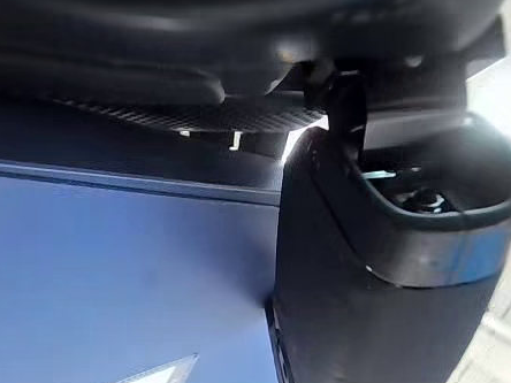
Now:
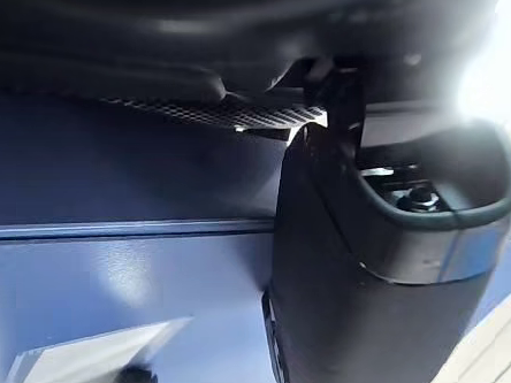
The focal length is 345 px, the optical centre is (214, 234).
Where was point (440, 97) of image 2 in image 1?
moved
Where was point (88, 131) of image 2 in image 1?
moved
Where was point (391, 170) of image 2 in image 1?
on the gripper
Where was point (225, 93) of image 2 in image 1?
on the gripper
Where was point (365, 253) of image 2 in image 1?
on the gripper
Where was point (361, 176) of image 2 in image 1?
on the gripper
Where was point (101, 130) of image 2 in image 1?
moved
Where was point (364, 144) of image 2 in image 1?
on the gripper
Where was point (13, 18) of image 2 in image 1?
on the gripper
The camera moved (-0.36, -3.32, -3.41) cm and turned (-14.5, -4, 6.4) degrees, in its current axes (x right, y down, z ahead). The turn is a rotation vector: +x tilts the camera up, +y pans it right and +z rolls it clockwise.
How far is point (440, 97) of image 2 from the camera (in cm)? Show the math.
Same point in image 1: it moved, so can't triangulate
Estimated depth ≈ 4.8 cm
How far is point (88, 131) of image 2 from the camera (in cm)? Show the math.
Same point in image 1: it moved, so can't triangulate
Estimated depth ≈ 10.4 cm
